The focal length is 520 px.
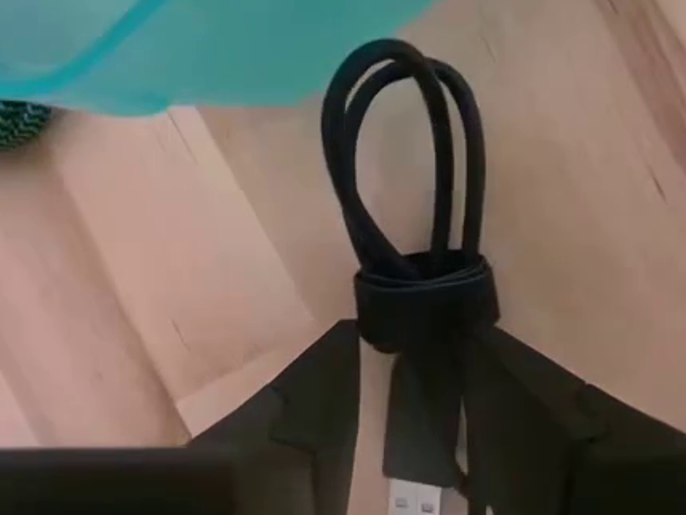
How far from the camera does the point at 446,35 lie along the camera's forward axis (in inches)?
4.05

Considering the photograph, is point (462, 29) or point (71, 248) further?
point (71, 248)

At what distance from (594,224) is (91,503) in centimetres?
9.5

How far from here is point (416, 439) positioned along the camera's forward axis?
0.107 meters

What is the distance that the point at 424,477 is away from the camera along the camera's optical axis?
0.109 m

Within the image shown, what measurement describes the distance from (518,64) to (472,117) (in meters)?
0.015

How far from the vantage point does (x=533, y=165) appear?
0.333ft

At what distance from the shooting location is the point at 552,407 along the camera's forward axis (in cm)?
6.7

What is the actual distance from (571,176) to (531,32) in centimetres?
2.9

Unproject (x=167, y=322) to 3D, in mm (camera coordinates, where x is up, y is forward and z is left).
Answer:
(-16, 129, 43)

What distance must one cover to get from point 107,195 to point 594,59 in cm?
11.3

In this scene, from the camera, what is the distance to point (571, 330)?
0.341 ft

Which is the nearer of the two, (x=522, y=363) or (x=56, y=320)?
(x=522, y=363)

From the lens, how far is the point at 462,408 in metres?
0.104

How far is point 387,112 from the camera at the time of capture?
0.107 metres

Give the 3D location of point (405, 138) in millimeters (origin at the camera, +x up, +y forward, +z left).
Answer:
(25, 107, -13)

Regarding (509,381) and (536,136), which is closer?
(509,381)

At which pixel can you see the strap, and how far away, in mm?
(422, 299), 95 mm

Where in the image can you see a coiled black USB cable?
[403, 168]
